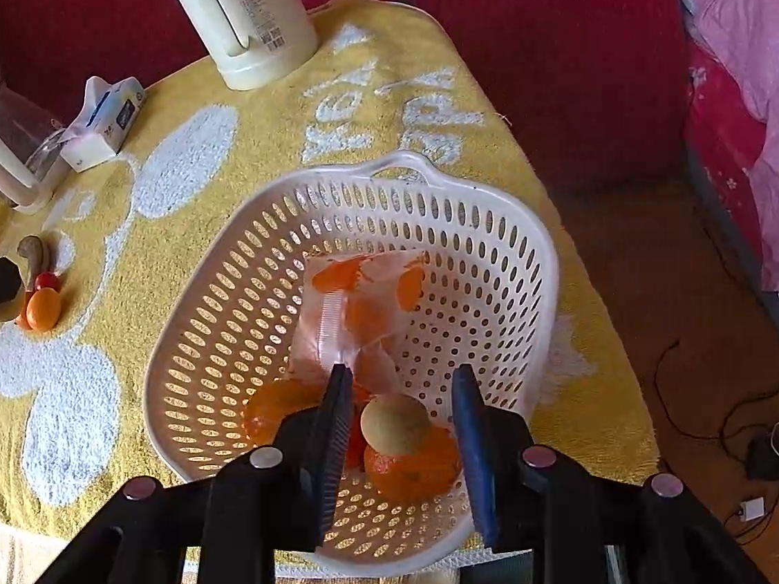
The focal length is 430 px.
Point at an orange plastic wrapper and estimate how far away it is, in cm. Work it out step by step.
Pixel: (359, 300)
Endpoints: (302, 305), (408, 324)
Apparent size = √((408 − 302)² + (324 − 305)²) = 108 px
Physical size ≈ 5.2 cm
Distance from the camera = focal length × physical size ÷ apparent size = 430 × 5.2 ÷ 108 = 20.7 cm
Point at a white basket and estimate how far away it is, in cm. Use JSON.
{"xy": [485, 309], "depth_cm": 21.6}
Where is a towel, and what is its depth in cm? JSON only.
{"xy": [48, 435], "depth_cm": 25.5}
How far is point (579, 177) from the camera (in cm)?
105.7
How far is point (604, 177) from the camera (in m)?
1.055
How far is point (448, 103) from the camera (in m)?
0.341
